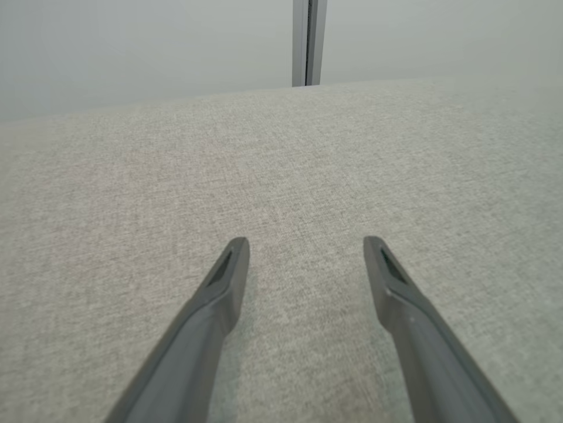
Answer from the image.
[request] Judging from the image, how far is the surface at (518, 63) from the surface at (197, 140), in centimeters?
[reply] 87.2 cm
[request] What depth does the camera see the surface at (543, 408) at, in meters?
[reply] 0.076 m
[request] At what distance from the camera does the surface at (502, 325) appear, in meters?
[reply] 0.095 m
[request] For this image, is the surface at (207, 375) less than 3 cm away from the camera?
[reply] no
